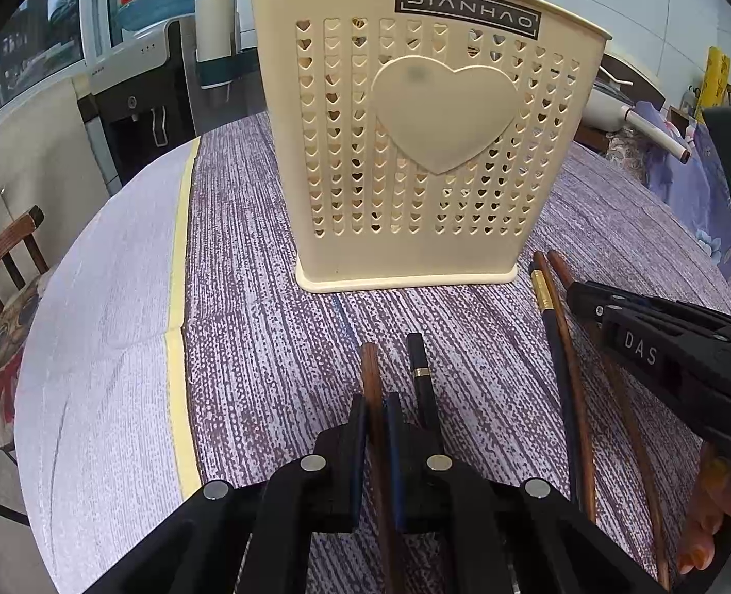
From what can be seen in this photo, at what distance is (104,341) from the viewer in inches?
5.75

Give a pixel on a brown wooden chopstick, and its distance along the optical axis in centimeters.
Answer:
(371, 371), 13.4 centimeters

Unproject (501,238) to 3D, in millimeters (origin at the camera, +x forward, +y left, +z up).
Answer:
(155, -72, 32)

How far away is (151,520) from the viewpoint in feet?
0.280

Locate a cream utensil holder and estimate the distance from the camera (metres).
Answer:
(425, 145), 0.111 metres

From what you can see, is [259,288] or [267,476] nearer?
[267,476]

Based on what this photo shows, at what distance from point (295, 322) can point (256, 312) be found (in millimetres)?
23

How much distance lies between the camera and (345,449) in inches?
3.23

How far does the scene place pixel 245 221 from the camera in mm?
217

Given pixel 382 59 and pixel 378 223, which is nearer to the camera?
pixel 382 59

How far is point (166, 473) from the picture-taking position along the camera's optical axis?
102mm

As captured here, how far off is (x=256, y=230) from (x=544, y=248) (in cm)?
20.6

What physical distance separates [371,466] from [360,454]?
3.7 centimetres

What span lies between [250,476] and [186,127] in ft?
2.416

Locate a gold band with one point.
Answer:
(421, 372)

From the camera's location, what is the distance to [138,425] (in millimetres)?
115

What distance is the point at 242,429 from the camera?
0.118m

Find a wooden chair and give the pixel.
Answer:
(6, 264)

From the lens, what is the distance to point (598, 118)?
0.500 meters

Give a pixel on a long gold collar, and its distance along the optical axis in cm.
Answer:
(547,305), 16.0 cm

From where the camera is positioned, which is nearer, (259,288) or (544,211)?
(259,288)

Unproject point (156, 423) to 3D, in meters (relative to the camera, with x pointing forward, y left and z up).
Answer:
(0.116, 0.100, -0.057)
